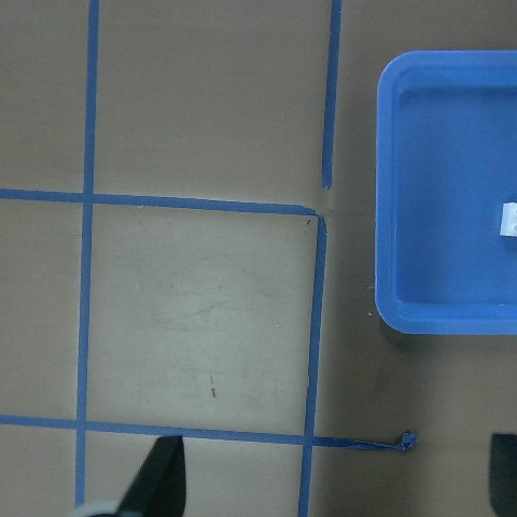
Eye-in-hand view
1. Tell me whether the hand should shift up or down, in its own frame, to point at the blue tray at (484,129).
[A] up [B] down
[A] up
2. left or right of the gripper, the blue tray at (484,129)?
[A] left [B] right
[B] right
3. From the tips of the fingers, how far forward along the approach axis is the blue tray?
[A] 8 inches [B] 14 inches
[B] 14 inches
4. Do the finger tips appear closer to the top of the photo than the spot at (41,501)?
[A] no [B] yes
[B] yes
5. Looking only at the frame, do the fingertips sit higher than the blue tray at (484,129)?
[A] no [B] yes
[A] no
